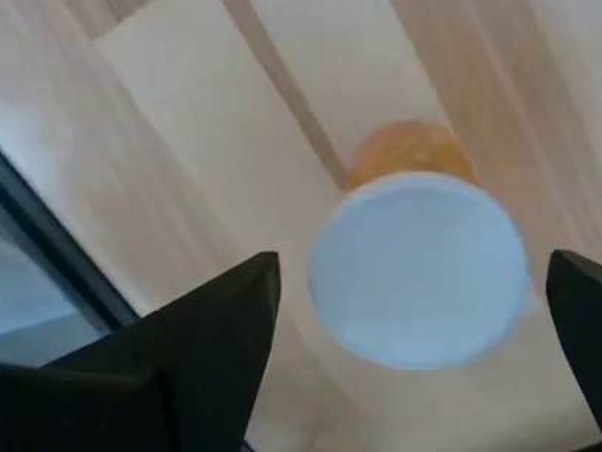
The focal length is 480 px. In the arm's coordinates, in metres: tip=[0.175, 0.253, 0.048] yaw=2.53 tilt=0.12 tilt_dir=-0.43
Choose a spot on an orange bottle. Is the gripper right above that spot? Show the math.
Orange bottle: pixel (414, 269)
Where the gripper would land: (417, 271)
Offset right in the picture ≈ -0.001 m
Offset up in the picture ≈ 0.007 m
Picture right, in the arm's axes = (cos(yaw), sin(yaw)) = (cos(2.53), sin(2.53)) = (-0.819, 0.574)
Picture up, in the arm's axes = (-sin(yaw), cos(yaw)) = (-0.574, -0.819)
Move = offset right × picture right + offset up × picture up = -0.001 × (-0.819, 0.574) + 0.007 × (-0.574, -0.819) = (-0.003, -0.006) m
New position = tip + move = (0.175, 0.253) + (-0.003, -0.006) = (0.172, 0.247) m
Length of the move = √((-0.003)² + (-0.006)²) = 0.007 m
Lined up (within 0.02 m)? 0.007 < 0.02, so yes
